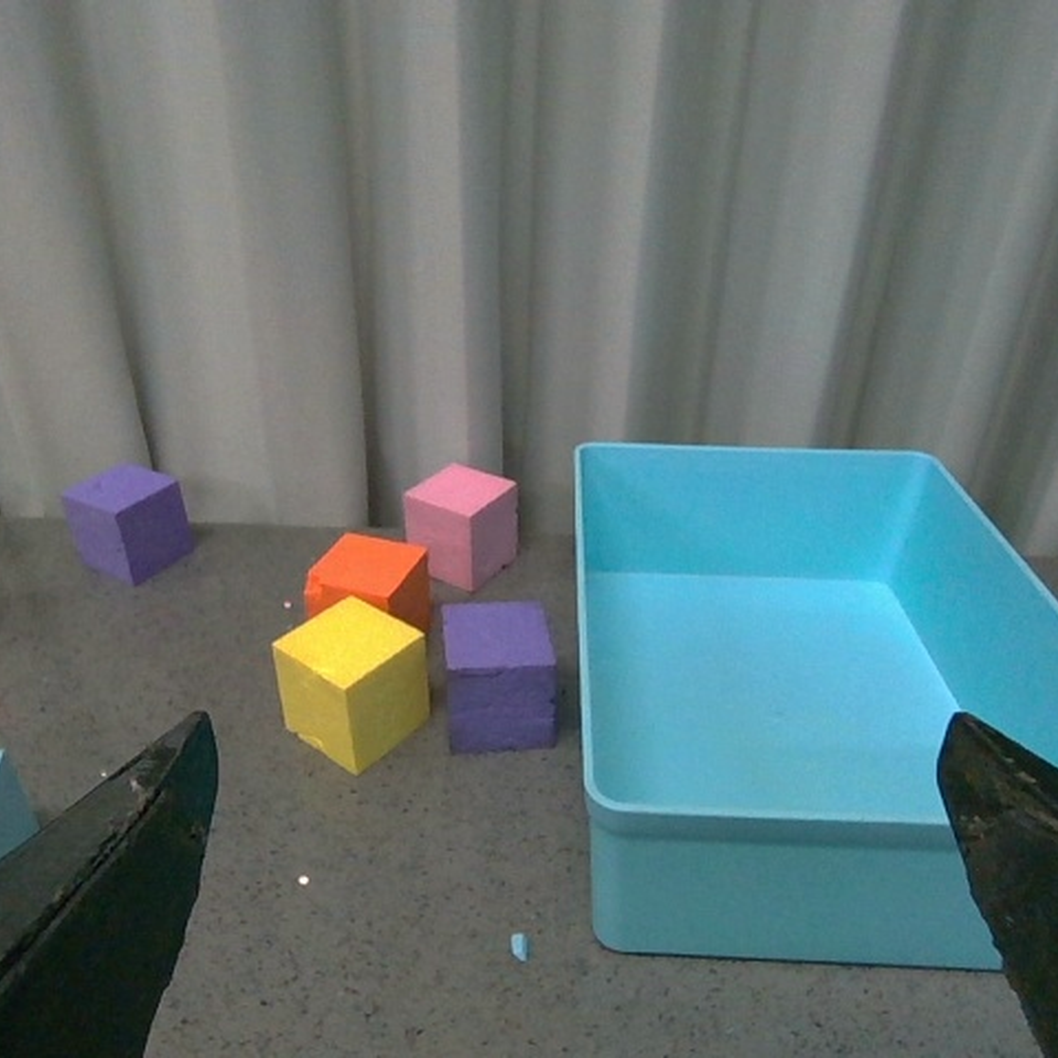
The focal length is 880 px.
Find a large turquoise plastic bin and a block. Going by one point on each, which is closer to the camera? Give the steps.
Large turquoise plastic bin: at (792, 611), depth ≈ 59.8 cm
Block: at (351, 671), depth ≈ 44.7 cm
Compare the depths: 44.7 < 59.8
Closer: block
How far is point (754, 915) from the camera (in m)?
0.351
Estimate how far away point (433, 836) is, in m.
0.435
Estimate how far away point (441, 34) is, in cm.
53.1
